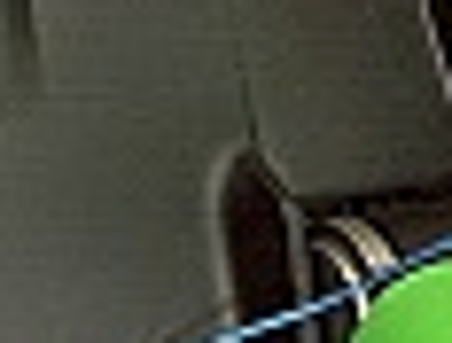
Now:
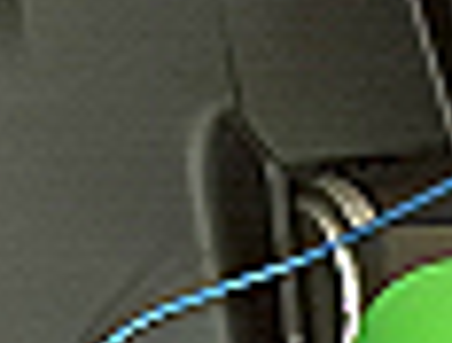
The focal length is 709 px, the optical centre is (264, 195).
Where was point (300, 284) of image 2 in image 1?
[319, 332]
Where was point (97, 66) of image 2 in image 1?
[114, 110]
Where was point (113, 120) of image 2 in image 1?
[130, 164]
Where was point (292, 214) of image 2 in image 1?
[308, 255]
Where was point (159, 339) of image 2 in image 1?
out of view
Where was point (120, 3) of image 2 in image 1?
[137, 47]
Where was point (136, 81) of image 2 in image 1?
[153, 125]
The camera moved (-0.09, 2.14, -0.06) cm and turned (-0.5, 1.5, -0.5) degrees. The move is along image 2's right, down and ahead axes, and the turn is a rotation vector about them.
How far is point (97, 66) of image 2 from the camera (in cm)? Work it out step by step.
In image 1: (114, 110)
Lens distortion: small
With the camera's turn undone = (114, 110) rotated by (0.5, -1.5, 0.5) degrees = (95, 102)
Disparity in y = 102 − 66 = 36 px
Pixels from centre = 102 − 195 = -93 px
Depth = (focal length × move down − pixels from centre × move ahead) / disparity = (709 × 2.14 − (-93) × (-0.06)) / 36 = (1517.26 − 5.58) / 36 = 1511.68 / 36 = 42.0 cm
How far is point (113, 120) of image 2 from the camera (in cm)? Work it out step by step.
In image 1: (130, 164)
Lens distortion: small
With the camera's turn undone = (130, 164) rotated by (0.5, -1.5, 0.5) degrees = (111, 156)
Disparity in y = 156 − 120 = 36 px
Pixels from centre = 156 − 195 = -39 px
Depth = (focal length × move down − pixels from centre × move ahead) / disparity = (709 × 2.14 − (-39) × (-0.06)) / 36 = (1517.26 − 2.34) / 36 = 1514.92 / 36 = 42.1 cm
